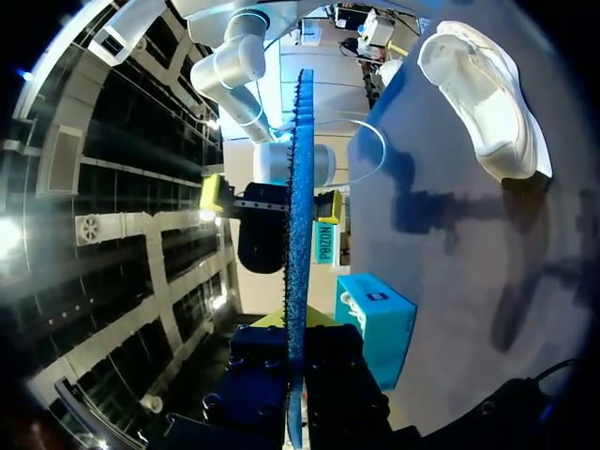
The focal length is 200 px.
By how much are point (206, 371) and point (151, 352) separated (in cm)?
237.6

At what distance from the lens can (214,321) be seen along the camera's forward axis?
7.144 m

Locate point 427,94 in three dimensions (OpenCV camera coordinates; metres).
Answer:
(0.286, -0.298, 0.289)

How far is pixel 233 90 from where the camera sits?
402 millimetres

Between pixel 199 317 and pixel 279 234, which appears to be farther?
pixel 199 317

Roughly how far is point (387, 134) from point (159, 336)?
654.8 cm

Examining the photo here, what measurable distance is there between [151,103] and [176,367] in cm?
806.1

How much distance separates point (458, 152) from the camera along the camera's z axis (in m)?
0.249

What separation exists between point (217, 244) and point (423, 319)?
26.406 feet

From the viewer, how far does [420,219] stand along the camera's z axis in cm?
40.5

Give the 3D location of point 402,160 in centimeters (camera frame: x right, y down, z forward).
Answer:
(28.7, -19.0, 47.0)

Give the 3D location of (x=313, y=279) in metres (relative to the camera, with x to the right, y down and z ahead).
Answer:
(0.201, 0.664, 2.560)

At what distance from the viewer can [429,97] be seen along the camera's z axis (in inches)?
11.30

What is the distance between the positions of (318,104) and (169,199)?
16.813ft

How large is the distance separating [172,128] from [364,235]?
6.411 m

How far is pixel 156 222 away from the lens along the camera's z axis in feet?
14.913

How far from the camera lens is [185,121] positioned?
16.649 feet

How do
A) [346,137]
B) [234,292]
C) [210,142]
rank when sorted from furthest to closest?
[234,292] → [210,142] → [346,137]

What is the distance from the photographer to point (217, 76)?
1.098 feet

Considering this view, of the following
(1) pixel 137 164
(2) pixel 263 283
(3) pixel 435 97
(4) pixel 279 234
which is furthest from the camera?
(1) pixel 137 164

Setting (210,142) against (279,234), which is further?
(210,142)

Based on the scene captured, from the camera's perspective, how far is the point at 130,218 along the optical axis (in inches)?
143.86
